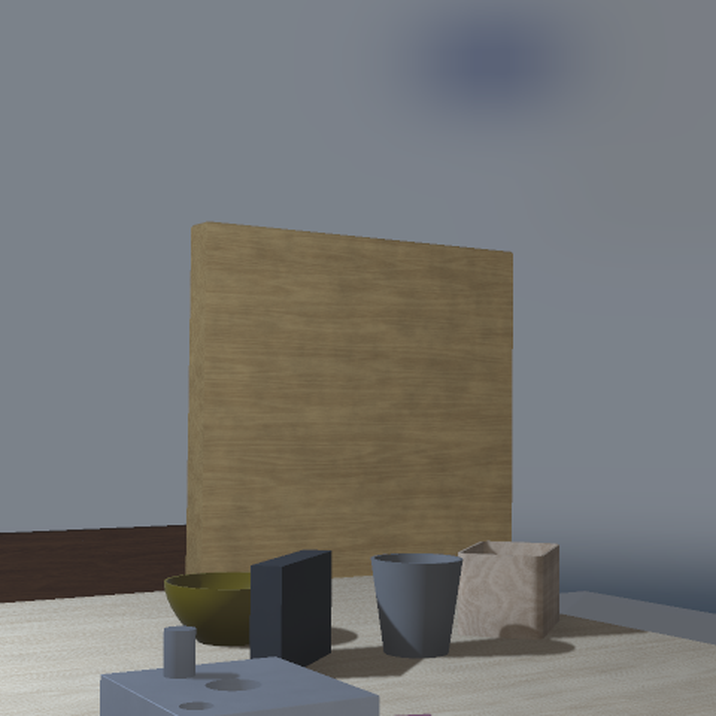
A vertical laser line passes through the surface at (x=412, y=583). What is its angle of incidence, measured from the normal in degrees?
About 81°

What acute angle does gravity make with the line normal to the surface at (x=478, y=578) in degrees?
About 90°

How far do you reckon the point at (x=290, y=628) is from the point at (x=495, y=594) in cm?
About 26.5 cm

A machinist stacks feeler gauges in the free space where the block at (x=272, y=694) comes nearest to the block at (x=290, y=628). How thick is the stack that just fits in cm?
About 11.5 cm

